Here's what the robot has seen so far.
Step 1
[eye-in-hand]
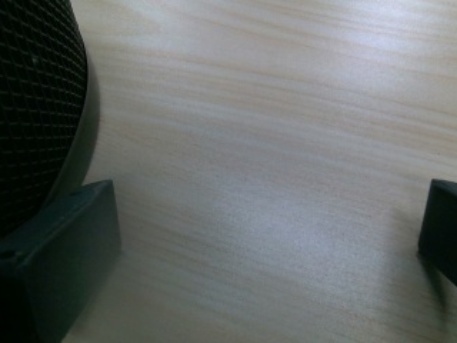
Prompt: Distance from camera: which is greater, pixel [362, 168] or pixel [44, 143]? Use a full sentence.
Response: Looking at pixel [362, 168] and pixel [44, 143], the one further back is pixel [362, 168].

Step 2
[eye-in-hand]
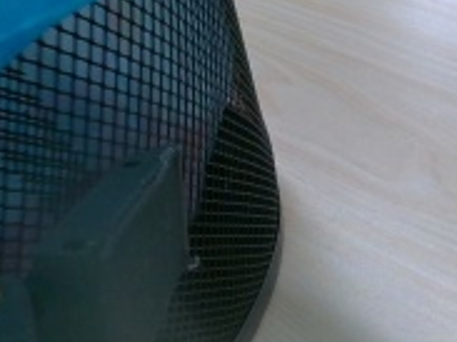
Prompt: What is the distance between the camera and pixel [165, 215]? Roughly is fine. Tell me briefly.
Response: Pixel [165, 215] sits 9 centimeters from the camera.

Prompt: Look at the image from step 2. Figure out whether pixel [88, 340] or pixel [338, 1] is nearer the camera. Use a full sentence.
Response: Comparing pixel [338, 1] and pixel [88, 340], the smaller distance from the camera belongs to pixel [88, 340].

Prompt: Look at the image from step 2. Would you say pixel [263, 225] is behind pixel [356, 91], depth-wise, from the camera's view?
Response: no

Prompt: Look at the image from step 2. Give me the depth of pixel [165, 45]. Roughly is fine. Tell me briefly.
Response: Pixel [165, 45] is at a depth of 14 centimeters.

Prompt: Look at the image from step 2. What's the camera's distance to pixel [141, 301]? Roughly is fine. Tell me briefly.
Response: Measured from the camera, pixel [141, 301] is 8 centimeters away.

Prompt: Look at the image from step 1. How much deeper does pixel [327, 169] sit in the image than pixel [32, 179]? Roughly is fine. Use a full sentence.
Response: Along the optical axis, pixel [327, 169] lies beyond pixel [32, 179] by 3 centimeters.

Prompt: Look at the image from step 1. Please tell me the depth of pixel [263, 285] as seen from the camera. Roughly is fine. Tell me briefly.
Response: The camera is separated from pixel [263, 285] by 9 centimeters.

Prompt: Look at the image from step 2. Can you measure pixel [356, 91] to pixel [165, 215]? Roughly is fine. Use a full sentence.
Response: The real-world distance between pixel [356, 91] and pixel [165, 215] is approximately 20 centimeters.

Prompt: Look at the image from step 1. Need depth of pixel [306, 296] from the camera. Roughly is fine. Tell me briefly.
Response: Pixel [306, 296] lies at roughly 9 centimeters from the camera.

